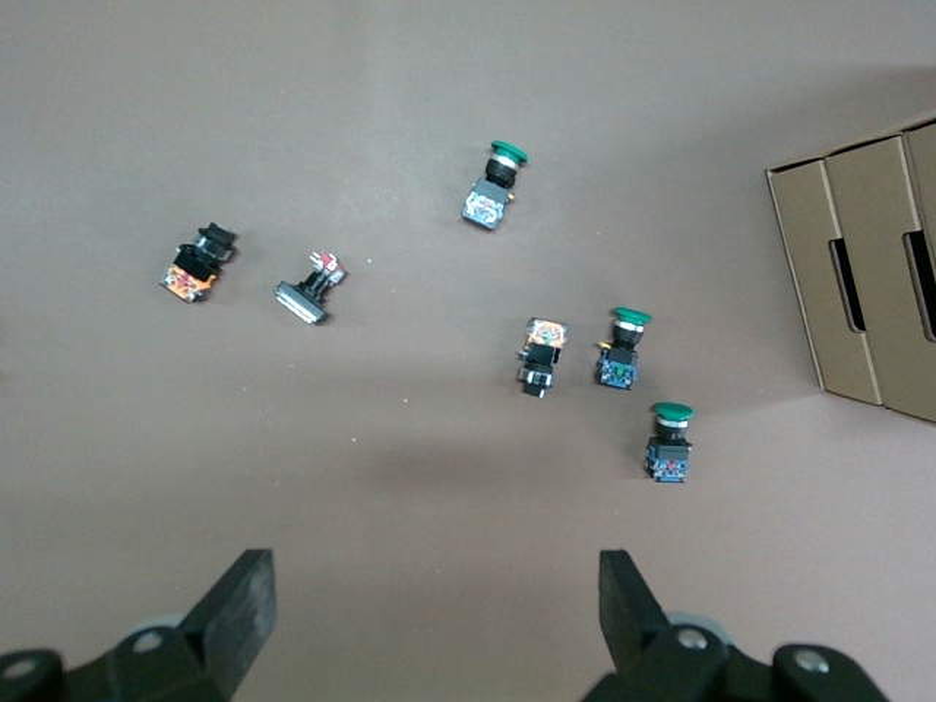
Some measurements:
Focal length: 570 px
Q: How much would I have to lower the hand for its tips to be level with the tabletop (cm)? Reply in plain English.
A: The tips are 41.1 cm up.
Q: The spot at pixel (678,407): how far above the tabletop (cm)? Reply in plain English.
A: It's 1.7 cm up.
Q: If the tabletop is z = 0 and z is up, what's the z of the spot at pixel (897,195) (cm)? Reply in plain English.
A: Its height is 15.0 cm.
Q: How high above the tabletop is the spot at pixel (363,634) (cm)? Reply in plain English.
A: It's 0.0 cm up.
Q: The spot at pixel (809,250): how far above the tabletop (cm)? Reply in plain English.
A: Its height is 3.6 cm.
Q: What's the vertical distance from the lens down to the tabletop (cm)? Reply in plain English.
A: It's 56.6 cm up.
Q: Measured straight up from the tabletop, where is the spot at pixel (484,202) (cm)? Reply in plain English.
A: Its height is 2.5 cm.
